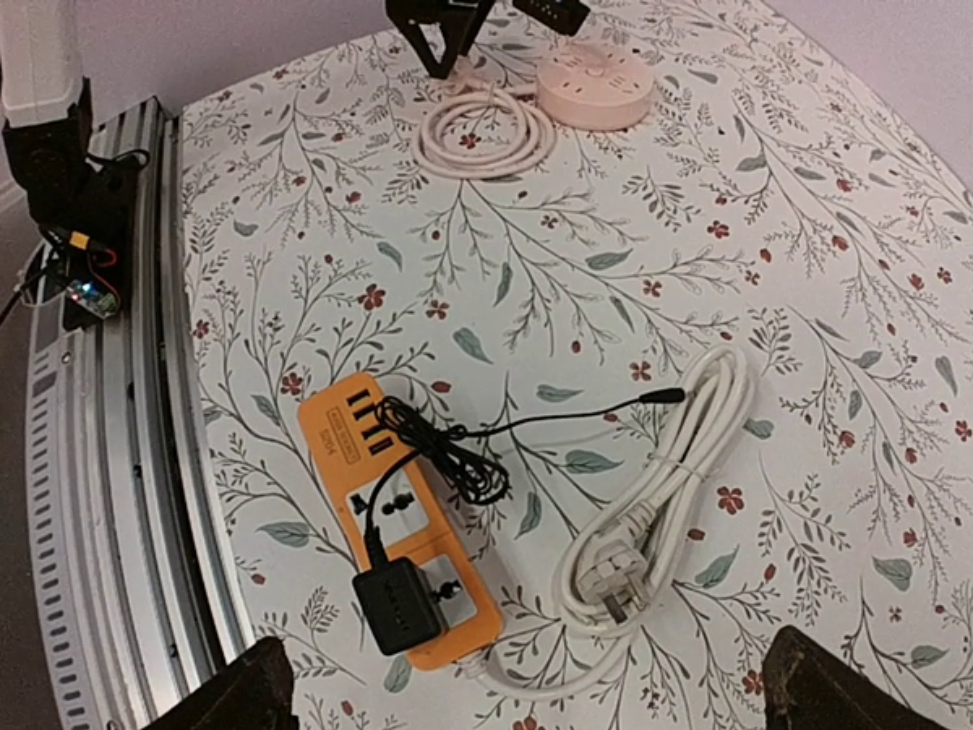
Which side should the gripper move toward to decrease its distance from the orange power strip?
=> Left
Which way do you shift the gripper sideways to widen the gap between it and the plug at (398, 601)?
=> Right
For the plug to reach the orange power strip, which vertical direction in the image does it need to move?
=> Up
